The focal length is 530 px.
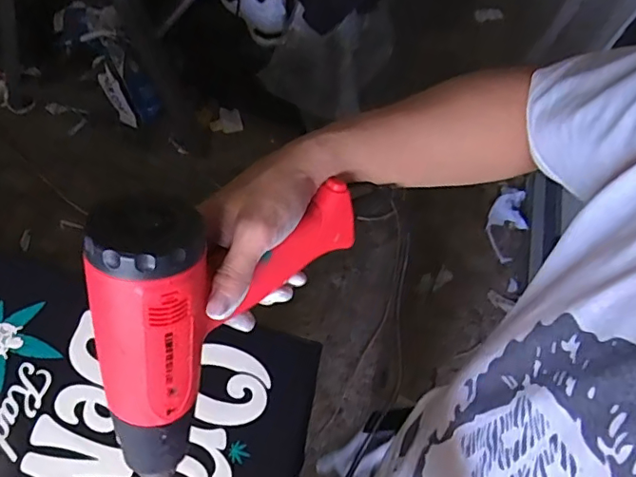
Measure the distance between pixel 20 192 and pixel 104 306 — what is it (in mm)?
1407

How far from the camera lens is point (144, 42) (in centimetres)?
130.0

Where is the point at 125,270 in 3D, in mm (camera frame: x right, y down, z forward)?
(-105, 17, 277)

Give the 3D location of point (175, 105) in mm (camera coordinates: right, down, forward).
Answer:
(-415, -383, 1497)

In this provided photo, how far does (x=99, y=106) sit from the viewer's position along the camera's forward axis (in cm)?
161.8

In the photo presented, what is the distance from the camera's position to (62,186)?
1.487 m

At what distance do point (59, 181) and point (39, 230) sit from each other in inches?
6.05

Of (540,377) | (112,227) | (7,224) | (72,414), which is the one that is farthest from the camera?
(7,224)

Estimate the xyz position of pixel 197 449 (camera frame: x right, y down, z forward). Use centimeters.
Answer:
(-11.8, 20.5, 49.8)

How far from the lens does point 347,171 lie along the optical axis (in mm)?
385

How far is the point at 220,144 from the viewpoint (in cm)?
158.2

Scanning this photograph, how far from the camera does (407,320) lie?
153.8 cm

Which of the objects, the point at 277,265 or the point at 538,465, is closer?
the point at 538,465

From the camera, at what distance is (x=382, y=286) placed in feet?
5.434

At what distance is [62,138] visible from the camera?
1.516 m

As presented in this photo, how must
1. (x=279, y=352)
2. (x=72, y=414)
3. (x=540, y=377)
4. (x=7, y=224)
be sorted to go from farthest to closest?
(x=7, y=224) → (x=279, y=352) → (x=72, y=414) → (x=540, y=377)

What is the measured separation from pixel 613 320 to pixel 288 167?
0.201 m

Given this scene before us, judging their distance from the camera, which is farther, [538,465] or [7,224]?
[7,224]

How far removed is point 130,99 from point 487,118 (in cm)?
125.2

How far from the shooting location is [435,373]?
57.55 inches

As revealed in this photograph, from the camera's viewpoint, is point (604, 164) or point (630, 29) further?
point (630, 29)

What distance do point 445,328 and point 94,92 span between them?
1275mm

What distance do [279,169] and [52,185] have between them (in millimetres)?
1360
